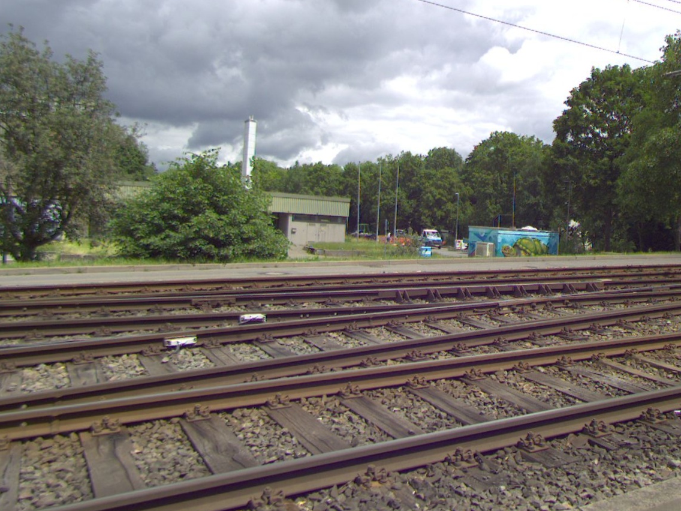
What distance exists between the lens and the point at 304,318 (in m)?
7.21

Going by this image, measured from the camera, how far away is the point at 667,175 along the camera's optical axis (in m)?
26.5

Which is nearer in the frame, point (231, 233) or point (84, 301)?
point (84, 301)

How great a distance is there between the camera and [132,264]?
1511 centimetres

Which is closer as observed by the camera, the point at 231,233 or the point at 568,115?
the point at 231,233

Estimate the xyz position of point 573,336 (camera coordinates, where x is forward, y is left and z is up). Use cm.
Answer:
(705, -289, -97)

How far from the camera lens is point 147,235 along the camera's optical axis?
51.5 ft

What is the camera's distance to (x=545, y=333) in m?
7.13

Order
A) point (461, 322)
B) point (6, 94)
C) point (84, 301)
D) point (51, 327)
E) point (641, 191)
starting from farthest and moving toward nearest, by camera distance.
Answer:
1. point (641, 191)
2. point (6, 94)
3. point (84, 301)
4. point (461, 322)
5. point (51, 327)

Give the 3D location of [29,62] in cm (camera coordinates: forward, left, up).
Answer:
(2016, 982, 594)

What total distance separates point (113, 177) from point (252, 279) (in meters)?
13.5

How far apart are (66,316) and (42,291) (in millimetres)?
2062

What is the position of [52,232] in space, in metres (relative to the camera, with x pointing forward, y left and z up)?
(22.00, 9.79, 0.82)

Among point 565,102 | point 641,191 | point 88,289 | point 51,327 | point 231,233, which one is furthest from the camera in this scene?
point 565,102

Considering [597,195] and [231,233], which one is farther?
[597,195]

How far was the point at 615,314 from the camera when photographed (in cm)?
793

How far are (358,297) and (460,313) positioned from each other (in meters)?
2.00

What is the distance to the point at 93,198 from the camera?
72.0ft

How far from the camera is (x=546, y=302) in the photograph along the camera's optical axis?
9203 millimetres

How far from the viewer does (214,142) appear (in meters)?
17.6

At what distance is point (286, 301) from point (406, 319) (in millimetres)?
2165

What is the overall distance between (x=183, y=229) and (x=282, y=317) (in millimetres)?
9536

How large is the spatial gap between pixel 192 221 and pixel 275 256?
2409 mm
